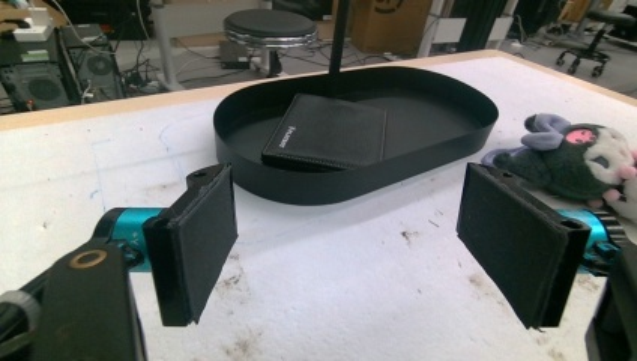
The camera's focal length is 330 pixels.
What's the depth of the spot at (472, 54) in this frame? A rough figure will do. 62 cm
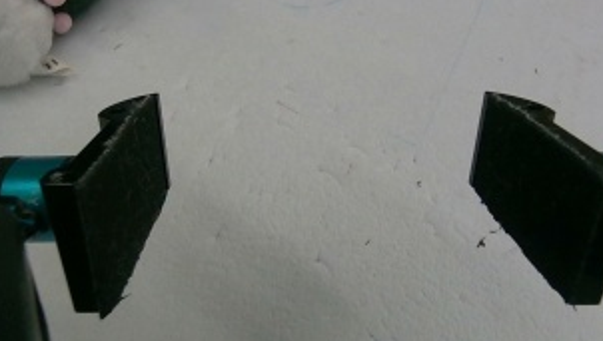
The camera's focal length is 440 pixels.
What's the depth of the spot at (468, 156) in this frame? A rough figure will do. 20 cm
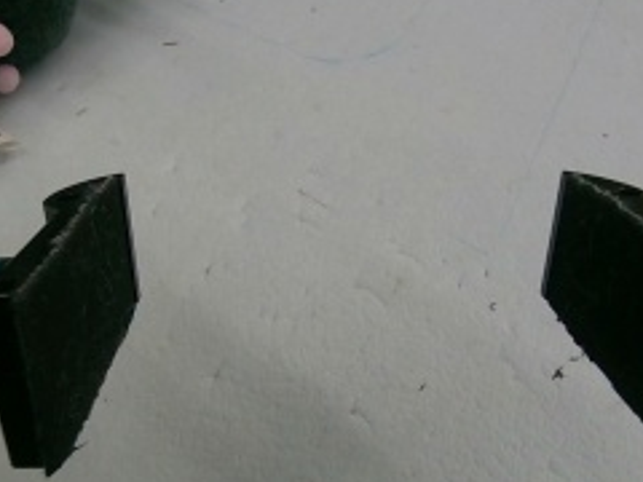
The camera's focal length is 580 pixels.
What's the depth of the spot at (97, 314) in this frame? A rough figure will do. 9 cm
